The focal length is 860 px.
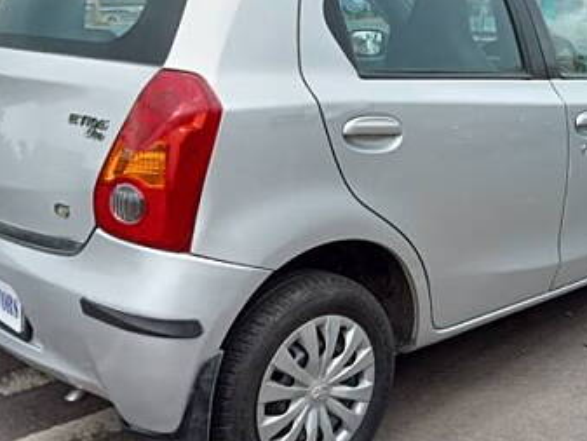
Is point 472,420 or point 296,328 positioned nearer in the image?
point 296,328

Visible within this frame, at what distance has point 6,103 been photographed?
104 inches

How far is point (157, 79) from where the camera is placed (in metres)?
2.29

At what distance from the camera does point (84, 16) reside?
2.71m

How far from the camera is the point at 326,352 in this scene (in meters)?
2.58

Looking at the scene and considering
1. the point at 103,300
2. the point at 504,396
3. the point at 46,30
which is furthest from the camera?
the point at 504,396

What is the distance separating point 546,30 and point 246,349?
177 cm

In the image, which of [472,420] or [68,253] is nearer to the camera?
[68,253]

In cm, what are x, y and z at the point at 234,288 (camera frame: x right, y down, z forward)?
(-16, 18, 230)

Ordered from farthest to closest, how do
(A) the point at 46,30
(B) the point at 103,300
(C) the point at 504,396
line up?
(C) the point at 504,396, (A) the point at 46,30, (B) the point at 103,300

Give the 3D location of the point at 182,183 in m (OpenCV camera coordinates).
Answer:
(-0.28, -0.09, 2.22)

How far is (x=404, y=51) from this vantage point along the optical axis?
2.78m

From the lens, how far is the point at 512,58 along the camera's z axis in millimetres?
3110

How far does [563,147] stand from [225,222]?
1.52 meters

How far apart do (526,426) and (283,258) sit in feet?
4.17

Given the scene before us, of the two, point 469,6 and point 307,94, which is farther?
point 469,6

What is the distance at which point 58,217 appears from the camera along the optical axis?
245 centimetres

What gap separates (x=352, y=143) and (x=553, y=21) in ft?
4.22

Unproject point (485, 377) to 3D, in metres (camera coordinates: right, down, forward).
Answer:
(0.78, 0.63, 3.46)

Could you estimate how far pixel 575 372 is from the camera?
137 inches

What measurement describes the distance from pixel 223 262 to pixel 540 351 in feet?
6.41

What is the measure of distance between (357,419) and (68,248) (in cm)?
103

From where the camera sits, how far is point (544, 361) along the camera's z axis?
359 cm
